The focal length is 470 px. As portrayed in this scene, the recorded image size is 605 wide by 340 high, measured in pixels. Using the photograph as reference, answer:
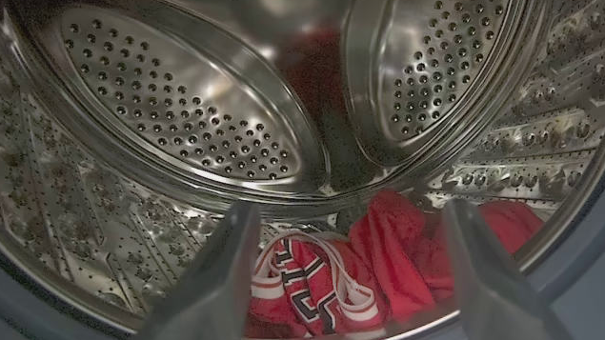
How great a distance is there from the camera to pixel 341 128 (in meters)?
0.55

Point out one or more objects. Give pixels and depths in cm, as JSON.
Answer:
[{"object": "clothes", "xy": [383, 260], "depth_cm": 35.8}]

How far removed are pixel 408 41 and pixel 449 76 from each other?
0.07 metres

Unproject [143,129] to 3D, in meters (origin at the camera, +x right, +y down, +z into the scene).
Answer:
(-0.176, -0.045, 0.552)

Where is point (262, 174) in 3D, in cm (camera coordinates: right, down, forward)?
(-4.8, 0.6, 58.7)

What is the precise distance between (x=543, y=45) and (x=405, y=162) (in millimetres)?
206

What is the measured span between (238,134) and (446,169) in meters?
0.25

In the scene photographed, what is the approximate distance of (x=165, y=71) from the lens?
51.3 cm

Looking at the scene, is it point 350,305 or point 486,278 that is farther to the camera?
point 350,305

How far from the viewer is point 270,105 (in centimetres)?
52.6

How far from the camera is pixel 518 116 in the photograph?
48.6 centimetres

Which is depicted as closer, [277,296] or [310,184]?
[277,296]

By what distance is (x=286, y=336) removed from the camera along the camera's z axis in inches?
13.42

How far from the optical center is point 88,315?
270 millimetres

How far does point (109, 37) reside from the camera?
49.5 cm

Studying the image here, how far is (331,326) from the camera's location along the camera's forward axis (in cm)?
34.5

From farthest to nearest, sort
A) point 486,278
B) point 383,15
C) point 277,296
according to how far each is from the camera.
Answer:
point 383,15, point 277,296, point 486,278

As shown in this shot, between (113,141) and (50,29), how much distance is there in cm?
12.8
